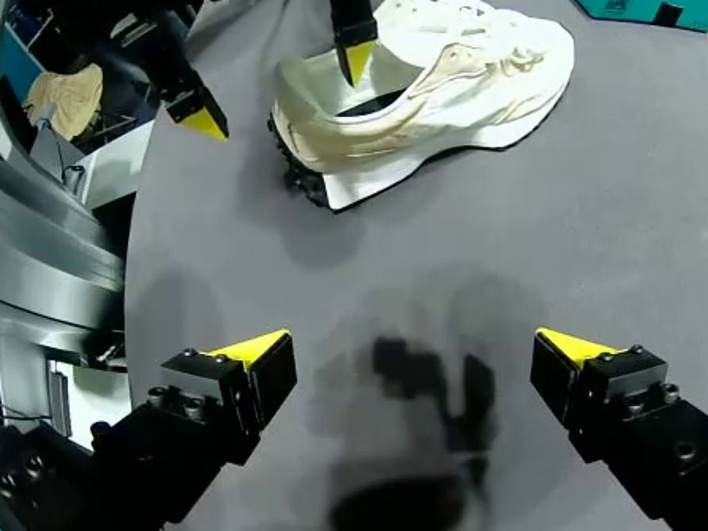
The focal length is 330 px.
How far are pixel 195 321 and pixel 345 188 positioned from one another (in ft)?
0.602

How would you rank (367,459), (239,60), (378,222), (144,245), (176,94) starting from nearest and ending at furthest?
(176,94) < (367,459) < (378,222) < (144,245) < (239,60)

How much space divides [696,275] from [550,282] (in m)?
0.158

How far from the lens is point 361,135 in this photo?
0.208 metres

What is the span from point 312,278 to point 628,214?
0.276m

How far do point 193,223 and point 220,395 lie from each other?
0.281 m

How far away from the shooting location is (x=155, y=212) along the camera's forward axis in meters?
0.331

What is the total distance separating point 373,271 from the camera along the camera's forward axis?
258 mm

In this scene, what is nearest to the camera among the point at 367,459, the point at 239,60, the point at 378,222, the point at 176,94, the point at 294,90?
the point at 176,94

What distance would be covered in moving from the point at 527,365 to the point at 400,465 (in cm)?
11.9

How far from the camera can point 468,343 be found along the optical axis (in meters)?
0.228

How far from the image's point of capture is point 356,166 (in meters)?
0.250

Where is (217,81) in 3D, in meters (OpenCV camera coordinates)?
(-0.191, -0.229, 0.367)

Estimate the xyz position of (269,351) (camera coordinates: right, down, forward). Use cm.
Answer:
(-2.8, 2.8, 10.3)

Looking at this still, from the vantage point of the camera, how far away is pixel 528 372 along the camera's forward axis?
0.212 meters

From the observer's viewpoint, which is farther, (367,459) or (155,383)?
(155,383)

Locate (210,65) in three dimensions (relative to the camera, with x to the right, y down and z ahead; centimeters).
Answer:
(-21.6, -26.7, 38.2)

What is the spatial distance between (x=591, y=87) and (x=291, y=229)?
1.106ft

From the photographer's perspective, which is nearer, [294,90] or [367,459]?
[294,90]

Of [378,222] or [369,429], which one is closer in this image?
[369,429]

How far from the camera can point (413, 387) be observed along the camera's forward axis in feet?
0.755

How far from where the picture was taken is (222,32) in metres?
0.405

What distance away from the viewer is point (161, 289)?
11.91 inches
